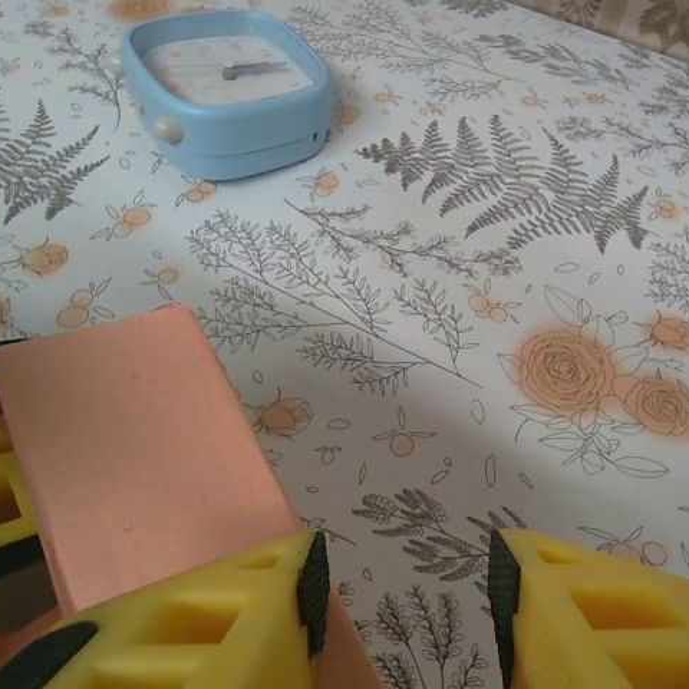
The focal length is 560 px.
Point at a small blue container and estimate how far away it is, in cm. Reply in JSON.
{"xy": [218, 142], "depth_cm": 25.7}
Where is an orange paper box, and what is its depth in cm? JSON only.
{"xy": [151, 481], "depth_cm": 10.4}
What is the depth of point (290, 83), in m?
0.286
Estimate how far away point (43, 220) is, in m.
0.268
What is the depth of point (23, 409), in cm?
10.9
